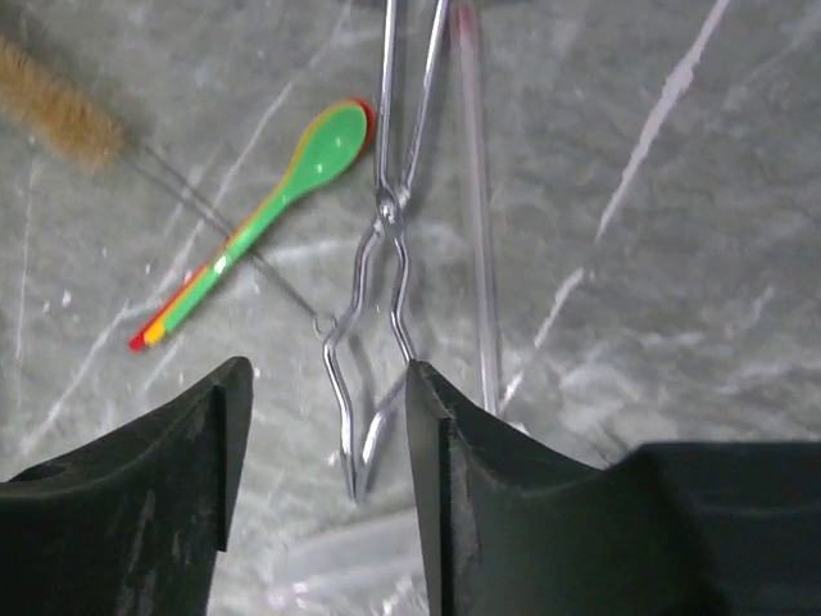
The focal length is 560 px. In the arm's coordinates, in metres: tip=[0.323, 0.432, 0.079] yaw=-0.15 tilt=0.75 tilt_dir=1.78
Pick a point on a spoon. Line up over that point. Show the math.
Spoon: pixel (334, 140)
Where the gripper would land: (390, 325)
Gap right in the picture: about -0.018 m
Gap up in the picture: about 0.067 m
Picture right, in the arm's axes = (cos(yaw), sin(yaw)) = (cos(-0.15), sin(-0.15)) = (0.989, -0.149)
Picture up, in the arm's axes = (-sin(yaw), cos(yaw)) = (0.149, 0.989)
Move = gap right * picture right + gap up * picture up = -0.018 * (0.989, -0.149) + 0.067 * (0.149, 0.989) = (-0.008, 0.069) m
Target = tip + move = (0.323, 0.432) + (-0.008, 0.069) = (0.315, 0.501) m
Length of the move = sqrt((-0.008)^2 + 0.069^2) = 0.069 m
Lined up before the move (within 0.02 m)? 0.069 >= 0.02, so no
